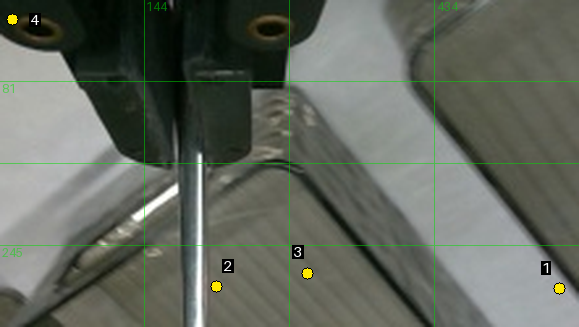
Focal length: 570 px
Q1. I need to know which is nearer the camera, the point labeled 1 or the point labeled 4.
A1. point labeled 4

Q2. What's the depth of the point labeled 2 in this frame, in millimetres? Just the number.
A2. 286

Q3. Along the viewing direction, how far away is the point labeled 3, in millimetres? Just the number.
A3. 281

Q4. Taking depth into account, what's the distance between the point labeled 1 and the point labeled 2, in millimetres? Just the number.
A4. 166

